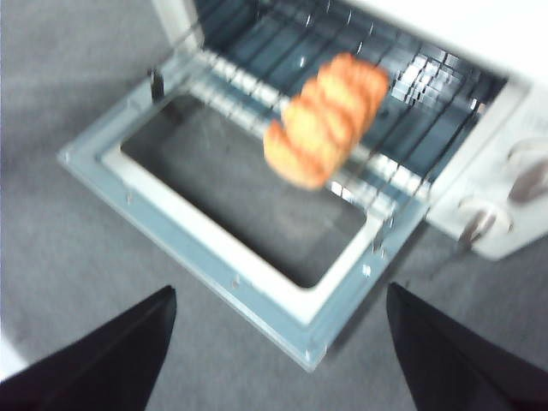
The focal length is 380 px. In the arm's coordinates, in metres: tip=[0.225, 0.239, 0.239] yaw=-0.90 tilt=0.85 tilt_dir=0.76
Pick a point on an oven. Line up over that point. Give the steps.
Oven: pixel (248, 217)
Spot straight below the gripper: (303, 356)
Gap right in the image ≈ -0.051 m
Gap up in the image ≈ 0.124 m
Image right, in the arm's axes = (cos(yaw), sin(yaw)) = (cos(-0.90), sin(-0.90)) = (0.622, -0.783)
Image up, in the arm's axes = (-sin(yaw), cos(yaw)) = (0.783, 0.622)
Move = gap right × image right + gap up × image up = -0.051 × (0.622, -0.783) + 0.124 × (0.783, 0.622) = (0.065, 0.117) m
Target = tip + move = (0.225, 0.239) + (0.065, 0.117) = (0.290, 0.356) m
Length of the move = √(0.065² + 0.117²) = 0.134 m
Already lined up (within 0.02 m)? 0.134 ≥ 0.02, so no
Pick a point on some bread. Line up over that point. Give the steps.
Bread: pixel (326, 119)
Spot straight below the gripper: (303, 356)
Gap right in the image ≈ 0.021 m
Gap up in the image ≈ 0.139 m
Image right, in the arm's axes = (cos(yaw), sin(yaw)) = (cos(-0.90), sin(-0.90)) = (0.622, -0.783)
Image up, in the arm's axes = (-sin(yaw), cos(yaw)) = (0.783, 0.622)
Move = gap right × image right + gap up × image up = 0.021 × (0.622, -0.783) + 0.139 × (0.783, 0.622) = (0.122, 0.070) m
Target = tip + move = (0.225, 0.239) + (0.122, 0.070) = (0.347, 0.309) m
Length of the move = √(0.122² + 0.070²) = 0.141 m
Already lined up (within 0.02 m)? 0.141 ≥ 0.02, so no
